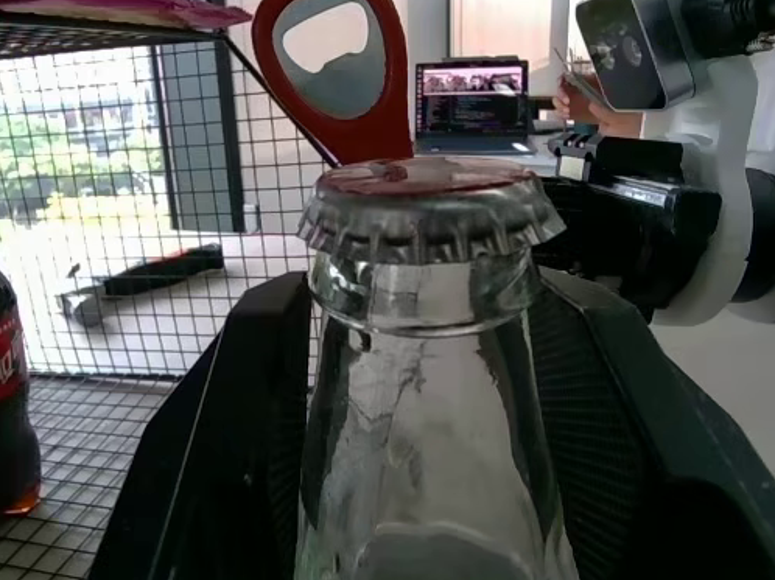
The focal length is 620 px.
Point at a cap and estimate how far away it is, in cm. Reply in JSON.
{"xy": [431, 209], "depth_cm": 7.3}
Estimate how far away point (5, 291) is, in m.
0.257
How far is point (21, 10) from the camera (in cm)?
17.1
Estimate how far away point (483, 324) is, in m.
0.078
